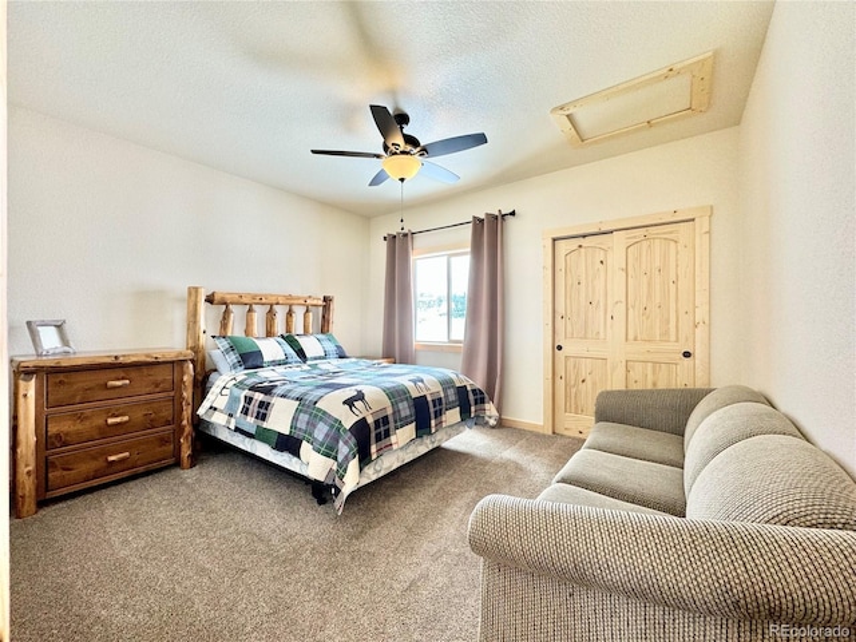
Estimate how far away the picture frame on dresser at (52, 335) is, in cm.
238.3
